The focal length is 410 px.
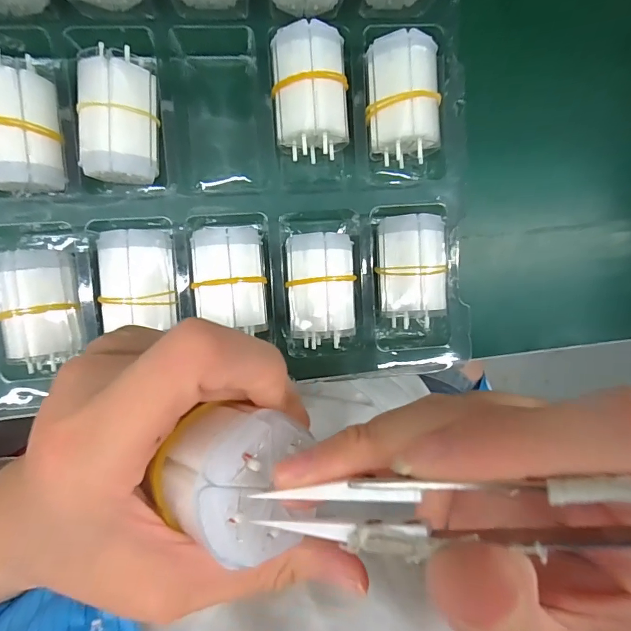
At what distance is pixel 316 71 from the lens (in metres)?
0.216

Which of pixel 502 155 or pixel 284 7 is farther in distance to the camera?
pixel 502 155

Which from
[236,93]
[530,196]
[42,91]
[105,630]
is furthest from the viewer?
[530,196]

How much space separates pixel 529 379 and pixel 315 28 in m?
0.327

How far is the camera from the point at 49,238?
24.9 centimetres

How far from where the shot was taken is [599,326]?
1.063 feet

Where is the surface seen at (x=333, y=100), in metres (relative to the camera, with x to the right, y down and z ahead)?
(0.010, -0.116, 0.224)

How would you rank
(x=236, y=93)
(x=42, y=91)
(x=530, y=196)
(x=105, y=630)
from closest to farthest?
(x=105, y=630) → (x=42, y=91) → (x=236, y=93) → (x=530, y=196)

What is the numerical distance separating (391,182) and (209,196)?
0.377 feet

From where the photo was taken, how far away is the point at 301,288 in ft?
0.746

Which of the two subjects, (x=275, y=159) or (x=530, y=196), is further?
(x=530, y=196)

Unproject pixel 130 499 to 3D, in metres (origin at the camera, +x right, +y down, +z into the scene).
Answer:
(-0.047, 0.046, 0.105)

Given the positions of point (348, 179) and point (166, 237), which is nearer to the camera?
point (166, 237)

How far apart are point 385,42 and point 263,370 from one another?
0.678 ft

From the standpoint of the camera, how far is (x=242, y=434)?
10.5cm

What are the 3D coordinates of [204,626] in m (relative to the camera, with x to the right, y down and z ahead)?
(-0.040, 0.111, 0.148)

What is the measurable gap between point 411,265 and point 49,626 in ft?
0.724

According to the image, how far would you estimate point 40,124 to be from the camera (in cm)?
21.5

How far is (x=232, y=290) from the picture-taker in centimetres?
22.4

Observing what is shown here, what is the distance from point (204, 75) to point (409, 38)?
0.390 feet

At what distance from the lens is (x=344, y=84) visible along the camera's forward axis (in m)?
0.228

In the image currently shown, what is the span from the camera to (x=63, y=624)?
14.4 centimetres
